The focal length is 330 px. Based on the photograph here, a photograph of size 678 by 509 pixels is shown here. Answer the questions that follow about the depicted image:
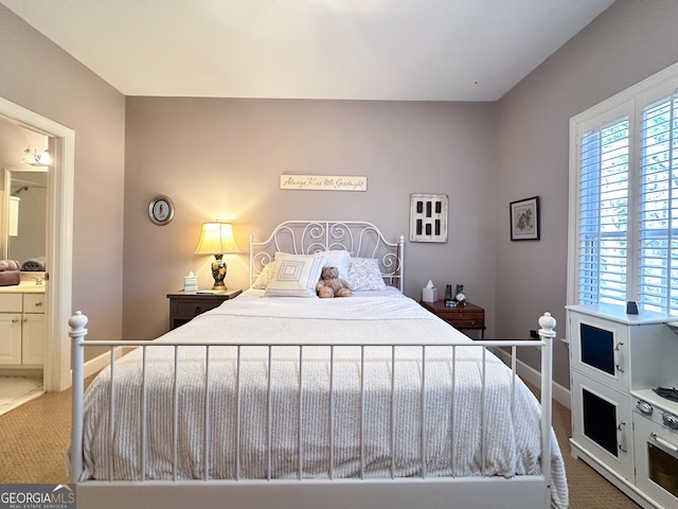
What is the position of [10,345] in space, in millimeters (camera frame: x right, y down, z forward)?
(-2874, 792, 2848)

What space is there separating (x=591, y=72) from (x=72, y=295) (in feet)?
14.3

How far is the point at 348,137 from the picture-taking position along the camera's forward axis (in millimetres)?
3404

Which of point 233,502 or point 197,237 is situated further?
point 197,237

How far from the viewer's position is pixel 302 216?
11.2 feet

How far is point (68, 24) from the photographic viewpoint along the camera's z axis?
91.3 inches

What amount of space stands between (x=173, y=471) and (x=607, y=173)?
282cm

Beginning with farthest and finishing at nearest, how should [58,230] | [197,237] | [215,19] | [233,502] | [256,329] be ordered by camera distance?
[197,237] → [58,230] → [215,19] → [256,329] → [233,502]

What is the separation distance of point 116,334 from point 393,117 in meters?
3.63

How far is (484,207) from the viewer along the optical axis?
3.45 meters

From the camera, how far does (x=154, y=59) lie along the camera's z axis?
8.93 feet

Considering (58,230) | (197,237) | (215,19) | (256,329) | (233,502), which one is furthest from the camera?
(197,237)

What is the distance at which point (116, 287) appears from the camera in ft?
10.9

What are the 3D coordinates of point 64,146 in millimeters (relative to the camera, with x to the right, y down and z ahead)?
(-2242, -877, 2658)

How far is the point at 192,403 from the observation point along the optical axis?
122cm

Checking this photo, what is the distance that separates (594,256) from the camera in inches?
86.4

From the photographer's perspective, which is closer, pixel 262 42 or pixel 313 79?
pixel 262 42

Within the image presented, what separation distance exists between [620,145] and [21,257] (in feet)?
16.7

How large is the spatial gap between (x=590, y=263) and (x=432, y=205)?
1.52 metres

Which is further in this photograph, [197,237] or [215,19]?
[197,237]

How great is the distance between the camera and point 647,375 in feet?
5.11

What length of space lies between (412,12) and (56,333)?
3.61 metres

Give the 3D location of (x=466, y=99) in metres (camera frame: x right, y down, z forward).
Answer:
(1.32, -1.60, 3.37)
